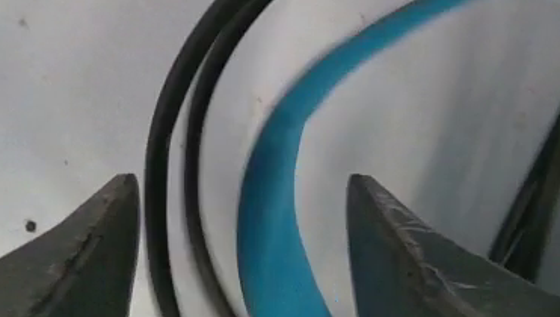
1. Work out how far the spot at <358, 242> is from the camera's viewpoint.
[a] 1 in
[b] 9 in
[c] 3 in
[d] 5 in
d
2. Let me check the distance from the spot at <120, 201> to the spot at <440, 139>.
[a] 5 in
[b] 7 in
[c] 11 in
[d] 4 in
a
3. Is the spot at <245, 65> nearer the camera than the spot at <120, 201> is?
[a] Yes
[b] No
b
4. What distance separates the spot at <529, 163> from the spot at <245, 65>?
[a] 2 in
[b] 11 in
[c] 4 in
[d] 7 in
c
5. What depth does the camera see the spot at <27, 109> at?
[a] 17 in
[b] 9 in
b
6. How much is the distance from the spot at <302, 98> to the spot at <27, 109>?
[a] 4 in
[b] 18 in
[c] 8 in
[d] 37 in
a
